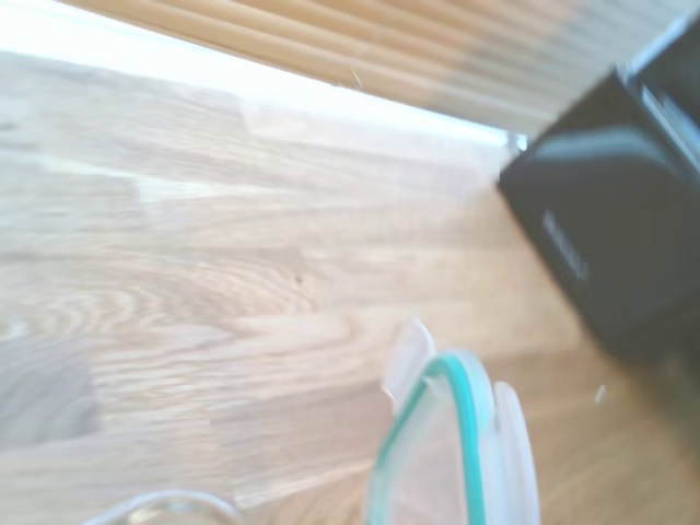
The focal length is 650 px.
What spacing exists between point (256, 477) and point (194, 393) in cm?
5.3

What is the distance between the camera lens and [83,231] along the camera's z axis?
35.9cm

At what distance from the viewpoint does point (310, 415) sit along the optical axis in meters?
0.37

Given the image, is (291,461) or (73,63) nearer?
(291,461)

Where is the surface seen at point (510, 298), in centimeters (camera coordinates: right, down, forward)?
(12.7, 2.7, 55.1)

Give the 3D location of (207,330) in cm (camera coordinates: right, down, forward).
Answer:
(-8.4, 3.6, 36.4)

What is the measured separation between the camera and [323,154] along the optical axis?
528 millimetres

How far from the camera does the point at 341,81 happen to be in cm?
64.0

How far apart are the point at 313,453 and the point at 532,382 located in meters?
0.21

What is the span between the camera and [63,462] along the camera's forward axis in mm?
285

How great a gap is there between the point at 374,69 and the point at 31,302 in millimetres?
433

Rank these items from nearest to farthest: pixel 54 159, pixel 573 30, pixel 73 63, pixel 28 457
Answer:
pixel 28 457 → pixel 54 159 → pixel 73 63 → pixel 573 30

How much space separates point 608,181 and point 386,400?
0.29 meters

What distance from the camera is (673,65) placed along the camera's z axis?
54.3 cm

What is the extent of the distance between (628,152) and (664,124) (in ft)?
0.11

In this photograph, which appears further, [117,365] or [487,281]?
[487,281]

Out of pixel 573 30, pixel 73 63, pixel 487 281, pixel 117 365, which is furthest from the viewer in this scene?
pixel 573 30

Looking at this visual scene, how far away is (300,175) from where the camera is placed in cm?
49.4

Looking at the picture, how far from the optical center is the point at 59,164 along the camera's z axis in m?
0.38

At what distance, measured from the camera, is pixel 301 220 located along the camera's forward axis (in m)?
0.46

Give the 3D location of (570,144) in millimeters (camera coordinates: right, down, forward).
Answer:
(190, -109, 593)

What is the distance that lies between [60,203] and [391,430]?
22.3cm

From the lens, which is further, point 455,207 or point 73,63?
point 455,207
